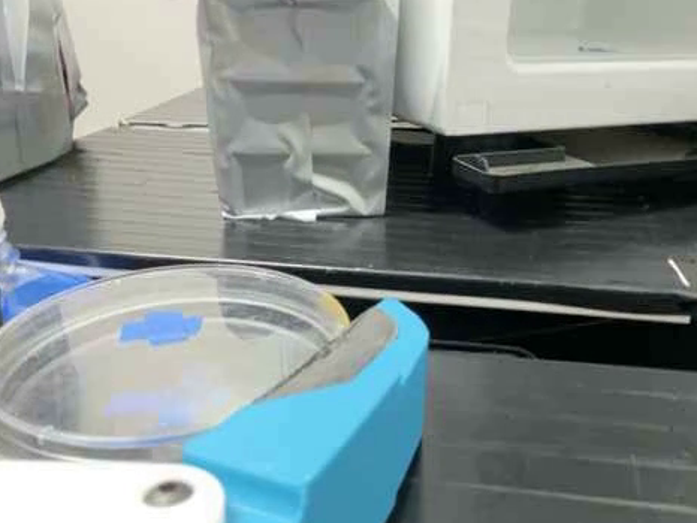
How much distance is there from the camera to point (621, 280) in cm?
26.8

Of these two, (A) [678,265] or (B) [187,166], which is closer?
(A) [678,265]

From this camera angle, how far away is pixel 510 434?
0.528 ft

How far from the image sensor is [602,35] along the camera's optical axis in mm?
623

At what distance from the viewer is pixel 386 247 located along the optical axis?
1.019ft

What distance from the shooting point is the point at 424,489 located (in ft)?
0.473

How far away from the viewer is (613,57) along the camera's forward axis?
0.411 meters

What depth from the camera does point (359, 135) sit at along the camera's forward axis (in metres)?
0.333

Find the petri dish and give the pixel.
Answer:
(151, 381)

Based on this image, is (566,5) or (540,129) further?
(566,5)

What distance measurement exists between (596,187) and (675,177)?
45 mm

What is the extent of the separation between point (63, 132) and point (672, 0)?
500 mm

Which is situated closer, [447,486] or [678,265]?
[447,486]

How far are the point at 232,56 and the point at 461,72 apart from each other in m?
0.114

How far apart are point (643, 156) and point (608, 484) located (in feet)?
1.042

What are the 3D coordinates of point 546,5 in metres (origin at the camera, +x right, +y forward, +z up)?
(0.194, 0.633, 0.252)

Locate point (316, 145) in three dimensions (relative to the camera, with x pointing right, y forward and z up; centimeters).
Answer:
(-1.6, 33.7, 6.0)

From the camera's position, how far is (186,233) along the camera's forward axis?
1.096ft
